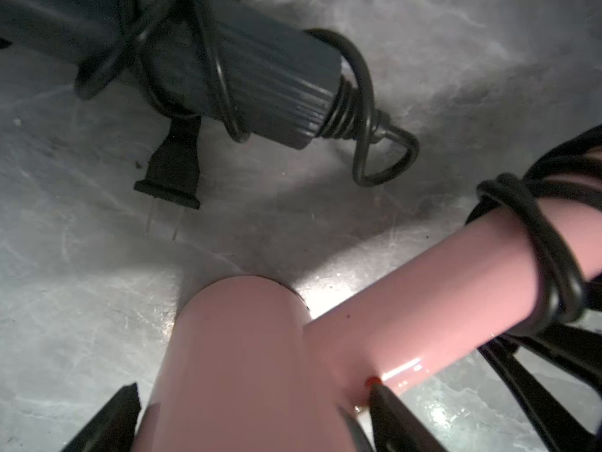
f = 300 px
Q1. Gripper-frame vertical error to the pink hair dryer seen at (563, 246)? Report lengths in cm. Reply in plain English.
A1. The TCP, moving up or down in the gripper frame to center on the pink hair dryer seen at (563, 246), needs to go 4.5 centimeters up.

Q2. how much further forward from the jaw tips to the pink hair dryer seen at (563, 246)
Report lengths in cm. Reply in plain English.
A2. The along-axis distance from the fingertips to the pink hair dryer seen at (563, 246) works out to 1.4 centimeters.

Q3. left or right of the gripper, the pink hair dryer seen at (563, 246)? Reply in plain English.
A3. In the photo, the pink hair dryer seen at (563, 246) is found to the right of the gripper.

